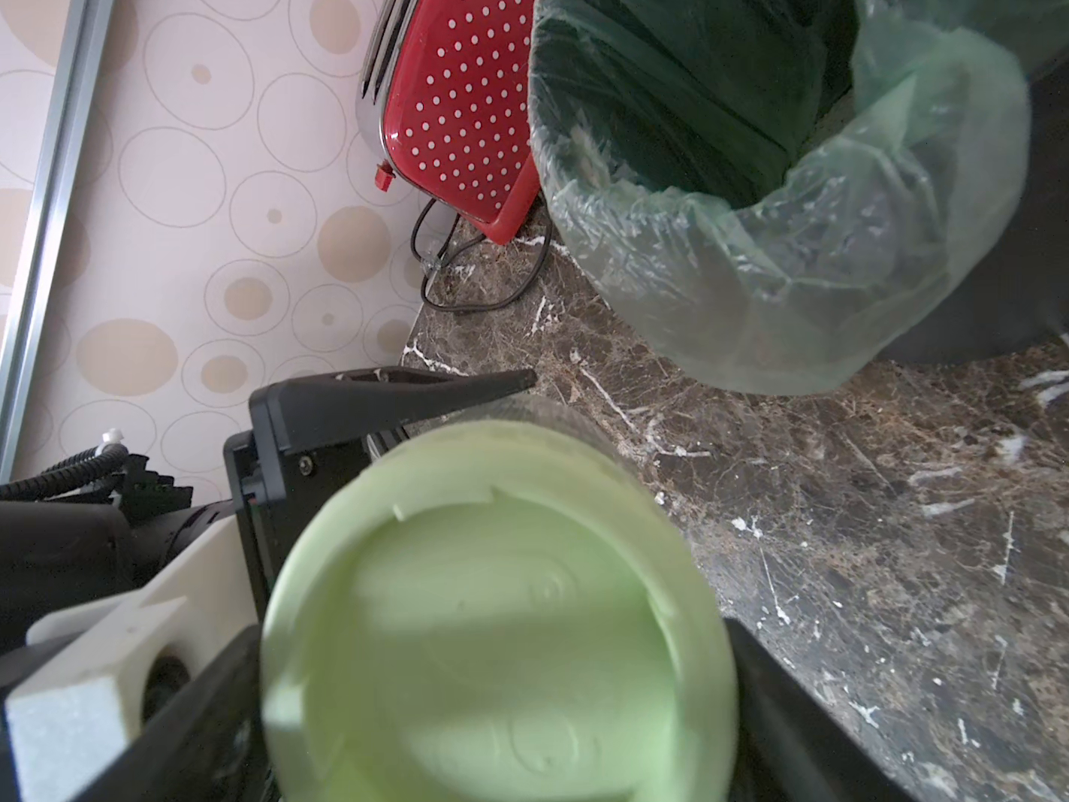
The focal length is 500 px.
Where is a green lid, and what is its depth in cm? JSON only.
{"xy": [500, 661], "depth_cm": 7.8}
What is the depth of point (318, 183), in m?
0.655
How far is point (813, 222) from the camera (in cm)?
11.4
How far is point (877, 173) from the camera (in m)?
0.104
